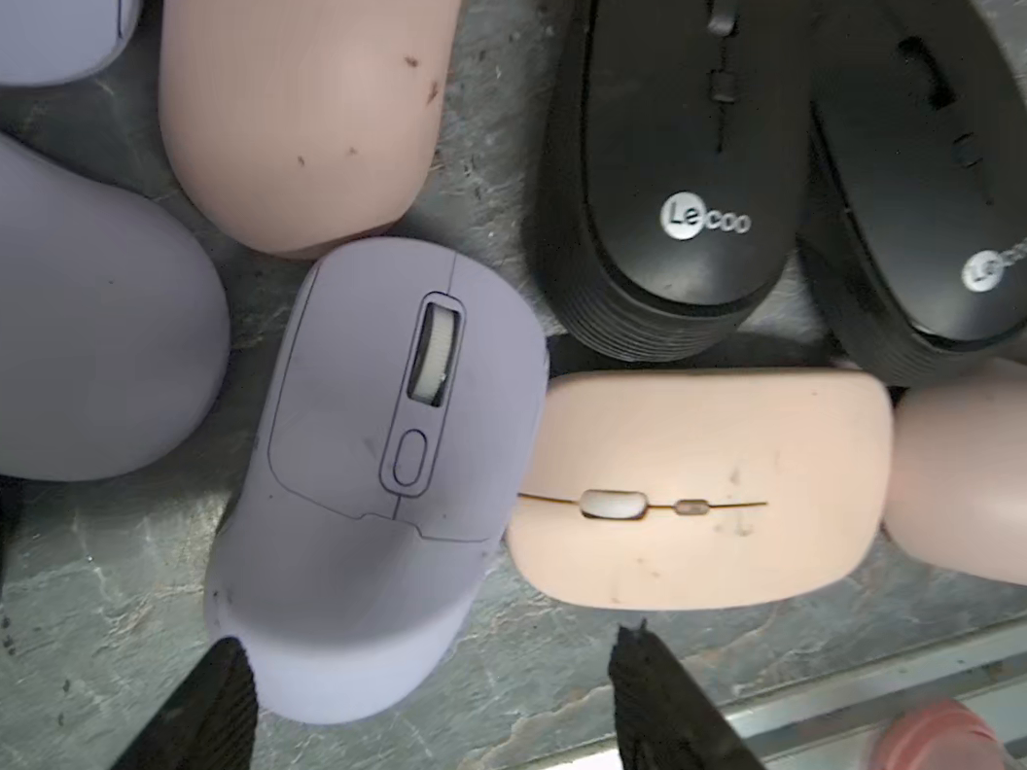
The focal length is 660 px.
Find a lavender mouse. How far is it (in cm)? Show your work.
Position in the image: (373, 486)
Edges: (253, 445), (505, 529)
Span in the image = sqrt((505 - 253)^2 + (529 - 445)^2) = 266 px
Physical span: about 5.4 cm
Depth = focal length * physical span / span in the image = 660 * 5.4 / 266 = 13.4 cm
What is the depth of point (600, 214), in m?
0.14
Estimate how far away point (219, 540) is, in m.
0.14
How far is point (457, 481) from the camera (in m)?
0.13
